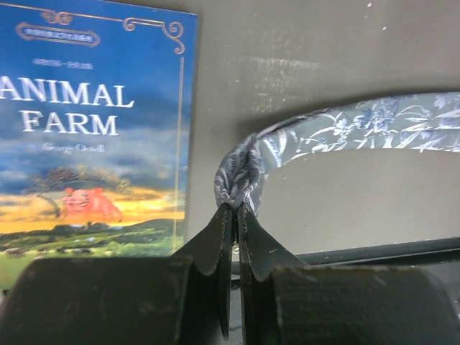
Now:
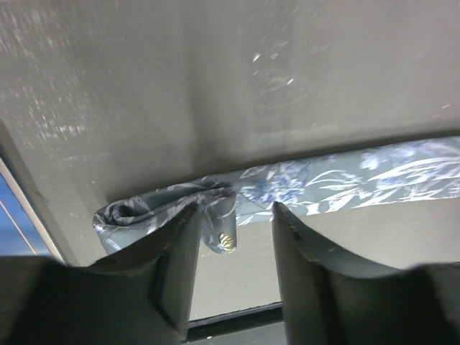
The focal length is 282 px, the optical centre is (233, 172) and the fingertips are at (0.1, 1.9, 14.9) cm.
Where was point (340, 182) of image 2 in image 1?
[418, 115]
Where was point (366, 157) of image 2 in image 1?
[438, 98]
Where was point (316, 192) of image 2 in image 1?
[401, 122]
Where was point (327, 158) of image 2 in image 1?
[412, 96]
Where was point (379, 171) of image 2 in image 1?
[444, 110]
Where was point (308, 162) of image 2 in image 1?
[399, 98]
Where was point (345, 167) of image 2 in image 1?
[423, 104]
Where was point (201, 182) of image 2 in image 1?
[330, 112]
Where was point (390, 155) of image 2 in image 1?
[454, 99]
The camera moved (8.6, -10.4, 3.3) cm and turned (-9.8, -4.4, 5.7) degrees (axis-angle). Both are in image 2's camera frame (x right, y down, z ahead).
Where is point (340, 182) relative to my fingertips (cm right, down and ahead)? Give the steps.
Same point in image 1: (418, 115)
Lens distortion: small
With the camera's turn undone = (418, 115) rotated by (9.8, 4.4, -5.7) degrees = (453, 36)
Parallax in y = 36 - 182 = -146 px
Pixels from centre = 36 - 172 = -136 px
Depth = (focal length * move down - pixels from centre * move ahead) / parallax = (282 * (-10.4) - (-136) * 3.3) / (-146) = (-2932.8 - (-448.8)) / (-146) = -2484 / (-146) = 17.0 cm
Right of the camera = (x - centre x) * depth / focal length = (340 - 233) * 17.0 / 282 = 6.5 cm
Down from the camera = (y - centre y) * depth / focal length = (182 - 172) * 17.0 / 282 = 0.6 cm
Offset = (right, down, depth) - fingertips = (6.5, 0.6, 17.0) - (0.1, 1.9, 14.9) = (6.4, -1.3, 2.1) cm
Is that point where the fingertips would close? no
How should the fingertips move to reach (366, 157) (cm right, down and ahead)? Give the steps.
Same point in image 1: (438, 98)
Lens distortion: small
With the camera's turn undone = (438, 98) rotated by (9.8, 4.4, -5.7) degrees = (478, 12)
Parallax in y = 12 - 157 = -145 px
Pixels from centre = 12 - 172 = -160 px
Depth = (focal length * move down - pixels from centre * move ahead) / parallax = (282 * (-10.4) - (-160) * 3.3) / (-145) = (-2932.8 - (-528)) / (-145) = -2404.8 / (-145) = 16.6 cm
Right of the camera = (x - centre x) * depth / focal length = (366 - 233) * 16.6 / 282 = 7.8 cm
Down from the camera = (y - centre y) * depth / focal length = (157 - 172) * 16.6 / 282 = -0.9 cm
Offset = (right, down, depth) - fingertips = (7.8, -0.9, 16.6) - (0.1, 1.9, 14.9) = (7.7, -2.8, 1.7) cm
Is that point where the fingertips would close? no
